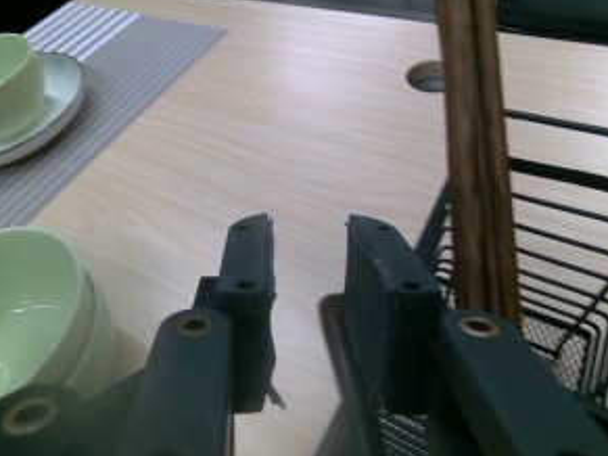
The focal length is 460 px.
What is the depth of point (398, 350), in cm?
7.7
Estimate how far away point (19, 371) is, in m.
0.274
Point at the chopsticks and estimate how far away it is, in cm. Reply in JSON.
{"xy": [473, 145], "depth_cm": 16.0}
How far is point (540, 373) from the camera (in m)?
0.061
